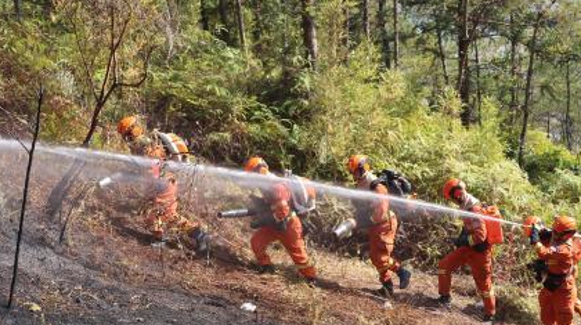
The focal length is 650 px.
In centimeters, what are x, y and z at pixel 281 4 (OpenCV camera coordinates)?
(-23, -421, 1749)

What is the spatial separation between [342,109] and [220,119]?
2.22m

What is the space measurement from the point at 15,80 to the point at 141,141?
3.17m

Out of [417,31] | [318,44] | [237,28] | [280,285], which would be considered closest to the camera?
[280,285]

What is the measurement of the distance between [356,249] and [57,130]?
5.16 meters

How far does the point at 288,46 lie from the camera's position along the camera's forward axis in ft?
42.9

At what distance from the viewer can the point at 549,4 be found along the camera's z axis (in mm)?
18688

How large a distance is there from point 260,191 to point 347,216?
84.9 inches

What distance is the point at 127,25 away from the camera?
854 centimetres

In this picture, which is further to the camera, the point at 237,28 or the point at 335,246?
the point at 237,28

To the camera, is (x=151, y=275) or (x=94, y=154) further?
(x=94, y=154)

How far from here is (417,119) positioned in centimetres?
1392

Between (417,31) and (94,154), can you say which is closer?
(94,154)

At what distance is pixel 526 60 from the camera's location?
92.2 feet

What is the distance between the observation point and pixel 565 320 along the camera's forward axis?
763 cm

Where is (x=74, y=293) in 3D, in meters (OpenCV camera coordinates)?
(-2.16, 1.32, 6.68)

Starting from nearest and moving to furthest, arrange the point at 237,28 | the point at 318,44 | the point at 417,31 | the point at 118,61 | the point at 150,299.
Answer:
1. the point at 150,299
2. the point at 118,61
3. the point at 318,44
4. the point at 237,28
5. the point at 417,31

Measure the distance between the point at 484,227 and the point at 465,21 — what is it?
10972 millimetres

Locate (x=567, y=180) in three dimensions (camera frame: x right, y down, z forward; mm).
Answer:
(6004, 390, 13873)

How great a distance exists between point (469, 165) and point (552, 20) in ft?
31.2

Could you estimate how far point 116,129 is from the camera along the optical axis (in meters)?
10.5

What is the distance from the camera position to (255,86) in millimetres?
12768

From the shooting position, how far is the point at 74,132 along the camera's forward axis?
10.1 m
